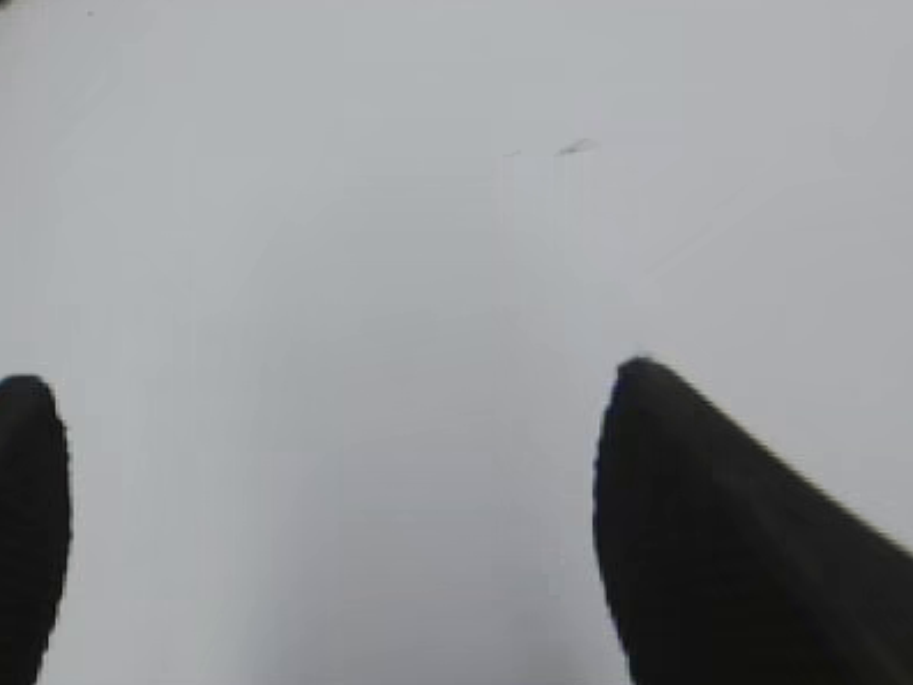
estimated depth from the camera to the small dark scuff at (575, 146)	400 mm
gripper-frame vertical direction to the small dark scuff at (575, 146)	down
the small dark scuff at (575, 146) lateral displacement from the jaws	89 mm right
